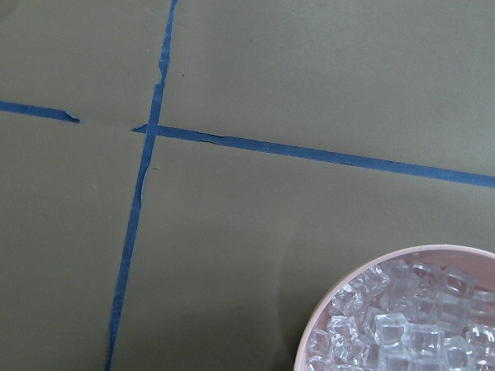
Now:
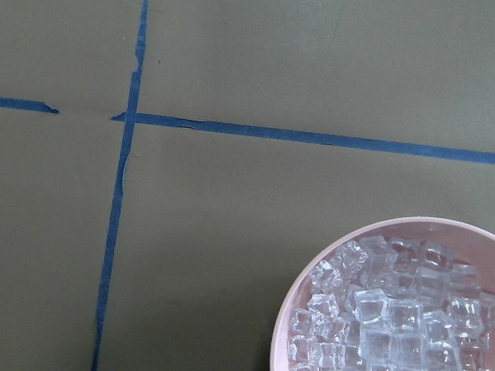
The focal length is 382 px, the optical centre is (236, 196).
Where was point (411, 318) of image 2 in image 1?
[432, 345]
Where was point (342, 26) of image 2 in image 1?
[366, 47]
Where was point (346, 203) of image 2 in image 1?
[365, 224]
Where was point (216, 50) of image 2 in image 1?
[240, 67]
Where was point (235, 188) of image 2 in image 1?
[255, 205]
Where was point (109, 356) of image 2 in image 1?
[121, 369]
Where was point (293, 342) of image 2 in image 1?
[311, 363]
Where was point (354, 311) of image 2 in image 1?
[374, 335]
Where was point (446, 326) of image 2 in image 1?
[466, 353]
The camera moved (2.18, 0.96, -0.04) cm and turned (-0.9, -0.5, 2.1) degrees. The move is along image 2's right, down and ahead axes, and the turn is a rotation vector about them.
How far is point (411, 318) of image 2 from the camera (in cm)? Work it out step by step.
Match in image 1: (432, 345)
Lens distortion: small
Corrected for the turn = (432, 345) rotated by (0.9, 0.5, -2.1) degrees = (440, 331)
Shift in x = 440 - 411 = 29 px
Pixels from centre = 440 - 236 = 204 px
Depth = (focal length · move right - pixels from centre · move ahead) / shift = (382 · 2.18 - 204 · (-0.04)) / 29 = (832.76 - (-8.16)) / 29 = 840.92 / 29 = 29.0 cm
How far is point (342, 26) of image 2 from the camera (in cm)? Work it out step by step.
Match in image 1: (366, 47)
Lens distortion: small
Corrected for the turn = (366, 47) rotated by (0.9, 0.5, -2.1) degrees = (365, 35)
Shift in x = 365 - 342 = 23 px
Pixels from centre = 365 - 236 = 129 px
Depth = (focal length · move right - pixels from centre · move ahead) / shift = (382 · 2.18 - 129 · (-0.04)) / 23 = (832.76 - (-5.16)) / 23 = 837.92 / 23 = 36.4 cm
